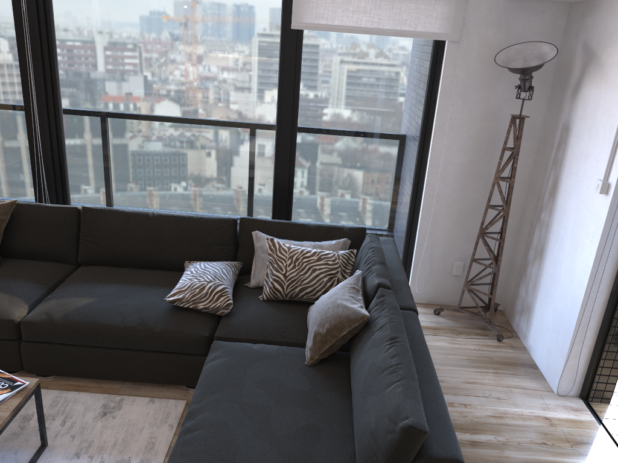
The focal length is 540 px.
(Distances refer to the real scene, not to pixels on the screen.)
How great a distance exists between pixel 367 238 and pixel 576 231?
1126mm

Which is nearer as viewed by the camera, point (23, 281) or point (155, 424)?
point (155, 424)

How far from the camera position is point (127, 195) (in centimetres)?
377

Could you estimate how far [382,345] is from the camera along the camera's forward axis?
2.10 m

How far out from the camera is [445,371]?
3.10 metres

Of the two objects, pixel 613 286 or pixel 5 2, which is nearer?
pixel 613 286

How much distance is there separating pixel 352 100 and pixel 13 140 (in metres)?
2.32

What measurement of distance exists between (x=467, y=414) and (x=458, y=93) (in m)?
1.93

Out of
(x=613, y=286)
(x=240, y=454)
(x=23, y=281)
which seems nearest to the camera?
(x=240, y=454)

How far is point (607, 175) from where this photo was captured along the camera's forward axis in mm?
2609

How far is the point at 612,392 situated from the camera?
296 cm

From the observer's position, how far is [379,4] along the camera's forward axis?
10.5 feet

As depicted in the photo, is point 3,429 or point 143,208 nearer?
point 3,429

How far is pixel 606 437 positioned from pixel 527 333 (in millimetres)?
841

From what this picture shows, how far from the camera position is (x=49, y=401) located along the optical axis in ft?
8.57

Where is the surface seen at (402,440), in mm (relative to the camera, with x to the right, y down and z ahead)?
(284, 615, 1632)

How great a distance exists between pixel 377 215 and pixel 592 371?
1.63 metres

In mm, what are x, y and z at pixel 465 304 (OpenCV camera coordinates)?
(1135, 469, 3893)

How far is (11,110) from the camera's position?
358 centimetres

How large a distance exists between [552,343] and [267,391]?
5.84ft

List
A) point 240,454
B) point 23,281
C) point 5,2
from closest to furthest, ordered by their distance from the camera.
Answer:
point 240,454, point 23,281, point 5,2

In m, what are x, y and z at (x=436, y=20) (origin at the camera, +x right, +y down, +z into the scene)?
(0.77, -1.32, 3.21)

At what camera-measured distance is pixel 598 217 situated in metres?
2.66
